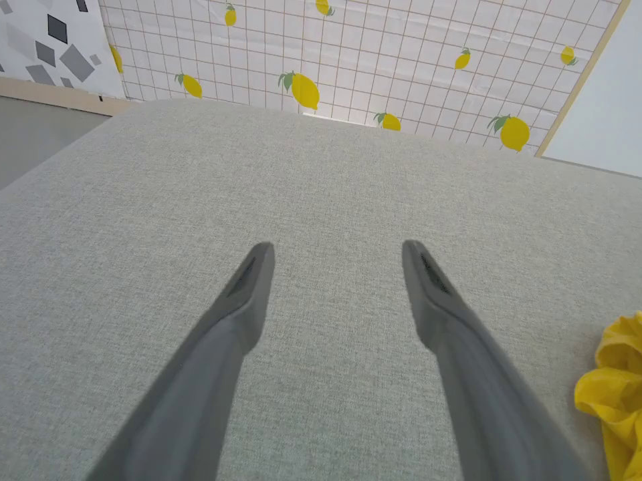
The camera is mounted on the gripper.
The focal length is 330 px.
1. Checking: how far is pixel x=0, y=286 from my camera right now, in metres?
It's 0.208 metres away.
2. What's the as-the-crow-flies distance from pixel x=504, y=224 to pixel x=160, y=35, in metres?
Roughly 0.984 metres in a straight line.
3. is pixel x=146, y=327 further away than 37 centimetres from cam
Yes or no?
no
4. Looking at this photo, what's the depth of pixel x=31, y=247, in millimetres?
That's 231 millimetres.
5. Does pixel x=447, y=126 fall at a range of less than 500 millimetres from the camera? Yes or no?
no
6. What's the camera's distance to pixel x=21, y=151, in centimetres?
About 90.5 centimetres from the camera.
